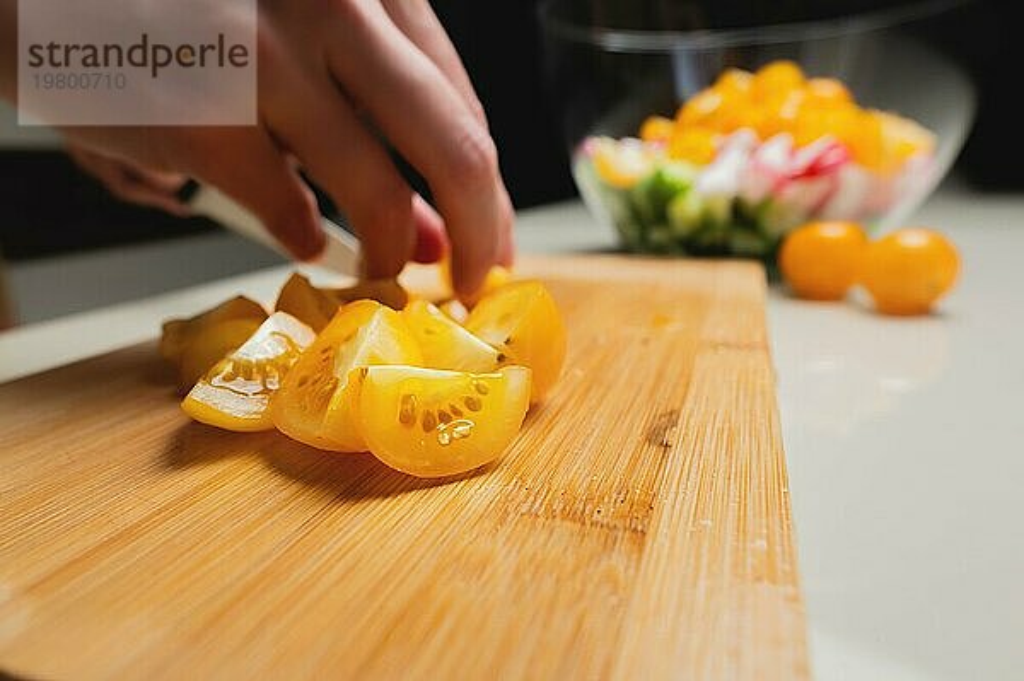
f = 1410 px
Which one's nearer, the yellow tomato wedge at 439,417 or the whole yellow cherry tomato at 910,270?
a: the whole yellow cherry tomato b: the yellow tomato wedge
b
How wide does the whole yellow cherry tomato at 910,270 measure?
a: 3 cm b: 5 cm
a
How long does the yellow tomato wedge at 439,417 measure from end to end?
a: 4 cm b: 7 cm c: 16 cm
a
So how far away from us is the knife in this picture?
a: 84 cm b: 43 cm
b
